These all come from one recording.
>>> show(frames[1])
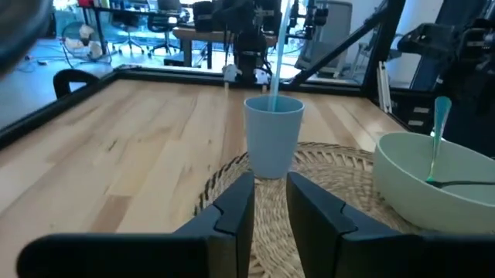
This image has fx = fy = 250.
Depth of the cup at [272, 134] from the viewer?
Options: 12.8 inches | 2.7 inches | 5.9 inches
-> 12.8 inches
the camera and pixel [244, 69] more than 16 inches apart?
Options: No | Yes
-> Yes
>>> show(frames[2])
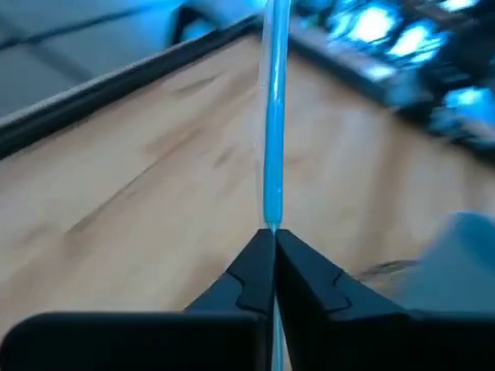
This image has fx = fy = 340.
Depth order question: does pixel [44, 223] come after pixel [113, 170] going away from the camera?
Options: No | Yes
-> No
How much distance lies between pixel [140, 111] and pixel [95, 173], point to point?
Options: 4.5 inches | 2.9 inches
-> 4.5 inches
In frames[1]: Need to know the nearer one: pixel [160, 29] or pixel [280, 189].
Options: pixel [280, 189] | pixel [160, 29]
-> pixel [280, 189]
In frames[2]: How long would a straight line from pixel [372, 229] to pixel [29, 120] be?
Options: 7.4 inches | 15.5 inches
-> 15.5 inches
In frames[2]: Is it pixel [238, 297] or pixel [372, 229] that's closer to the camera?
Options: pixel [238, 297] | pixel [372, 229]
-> pixel [238, 297]
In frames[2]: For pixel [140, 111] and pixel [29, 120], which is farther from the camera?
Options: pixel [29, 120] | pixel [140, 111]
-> pixel [140, 111]
